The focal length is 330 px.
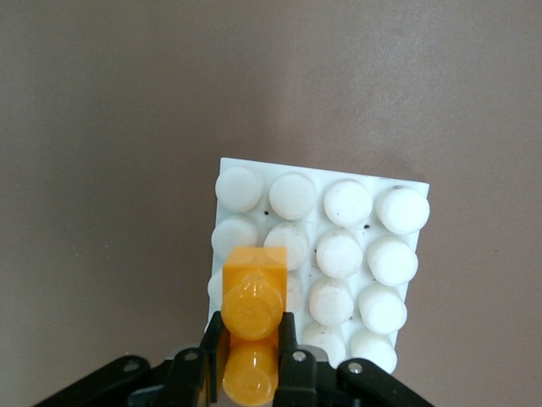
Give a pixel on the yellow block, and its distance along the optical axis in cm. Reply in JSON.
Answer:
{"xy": [252, 309], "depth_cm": 13.7}

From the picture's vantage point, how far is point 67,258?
0.768 feet

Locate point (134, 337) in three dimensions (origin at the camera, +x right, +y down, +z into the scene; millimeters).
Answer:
(-103, 96, 240)

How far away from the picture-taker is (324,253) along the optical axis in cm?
19.0

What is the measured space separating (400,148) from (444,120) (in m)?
0.029

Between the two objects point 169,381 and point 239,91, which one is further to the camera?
point 239,91

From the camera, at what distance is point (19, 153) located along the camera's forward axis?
0.223 meters

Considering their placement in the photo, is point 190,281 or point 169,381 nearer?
point 169,381

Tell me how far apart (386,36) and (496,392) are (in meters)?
0.240

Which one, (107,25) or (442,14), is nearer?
(442,14)

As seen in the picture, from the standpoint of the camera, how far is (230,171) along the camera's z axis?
18.7cm

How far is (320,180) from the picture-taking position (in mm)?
198

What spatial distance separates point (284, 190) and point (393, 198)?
0.061 m

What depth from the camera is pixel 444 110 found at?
0.190m

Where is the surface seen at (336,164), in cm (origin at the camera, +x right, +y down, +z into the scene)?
(3.9, -2.6, 20.2)

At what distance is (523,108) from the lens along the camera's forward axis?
0.607ft

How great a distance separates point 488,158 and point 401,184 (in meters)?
0.052

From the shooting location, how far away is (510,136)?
0.188 m
